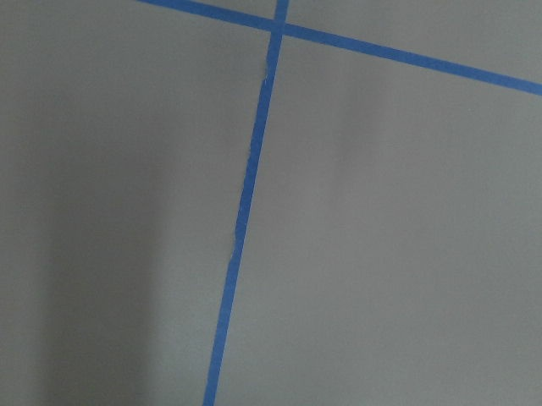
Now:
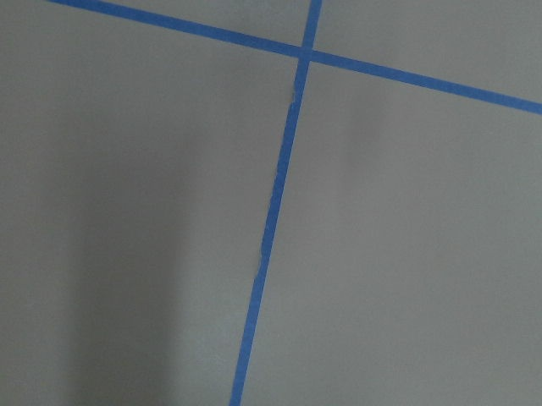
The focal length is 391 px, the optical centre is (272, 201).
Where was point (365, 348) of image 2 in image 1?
[343, 331]
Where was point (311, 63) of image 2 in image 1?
[284, 36]
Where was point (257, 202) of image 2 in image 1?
[229, 183]
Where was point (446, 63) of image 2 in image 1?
[424, 38]
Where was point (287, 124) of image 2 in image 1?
[260, 102]
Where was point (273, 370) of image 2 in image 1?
[250, 355]
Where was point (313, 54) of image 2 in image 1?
[286, 27]
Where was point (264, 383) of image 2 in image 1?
[241, 369]
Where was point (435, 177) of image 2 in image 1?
[413, 155]
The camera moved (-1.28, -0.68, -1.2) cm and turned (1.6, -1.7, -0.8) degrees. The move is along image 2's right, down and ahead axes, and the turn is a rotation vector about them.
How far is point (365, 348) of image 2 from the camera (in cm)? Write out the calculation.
Same point in image 1: (343, 331)
Lens distortion: small
Without the rotation = (343, 331) rotated by (-1.6, 1.7, 0.8) degrees = (354, 345)
Parallax in x = 354 − 365 = -11 px
Pixels from centre = 354 − 272 = 82 px
Depth = (focal length × move right − pixels from centre × move ahead) / parallax = (391 × (-1.28) − 82 × (-1.2)) / (-11) = (-500.48 − (-98.4)) / (-11) = -402.08 / (-11) = 36.6 cm
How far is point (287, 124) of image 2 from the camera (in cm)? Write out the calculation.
Same point in image 1: (260, 102)
Lens distortion: small
Without the rotation = (260, 102) rotated by (-1.6, 1.7, 0.8) degrees = (273, 114)
Parallax in x = 273 − 287 = -14 px
Pixels from centre = 273 − 272 = 1 px
Depth = (focal length × move right − pixels from centre × move ahead) / parallax = (391 × (-1.28) − 1 × (-1.2)) / (-14) = (-500.48 − (-1.2)) / (-14) = -499.28 / (-14) = 35.7 cm
